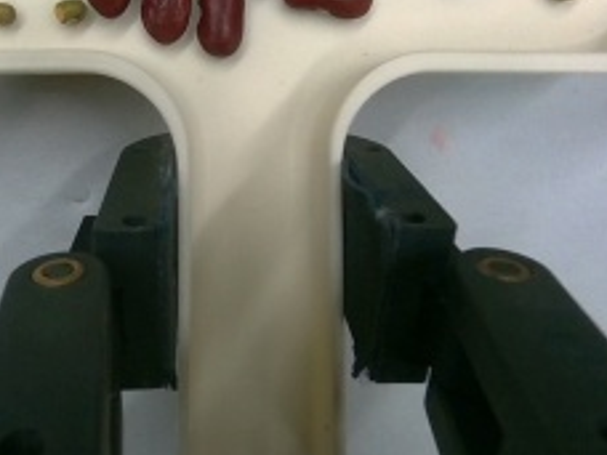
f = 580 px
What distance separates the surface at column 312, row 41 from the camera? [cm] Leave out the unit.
10.1
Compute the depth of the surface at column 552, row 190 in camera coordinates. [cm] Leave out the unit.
12.2
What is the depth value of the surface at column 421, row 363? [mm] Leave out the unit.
79
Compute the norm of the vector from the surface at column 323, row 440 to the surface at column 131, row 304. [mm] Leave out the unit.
47
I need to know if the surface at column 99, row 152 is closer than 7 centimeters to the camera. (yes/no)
No
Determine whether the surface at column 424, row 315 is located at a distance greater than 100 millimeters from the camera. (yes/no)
No
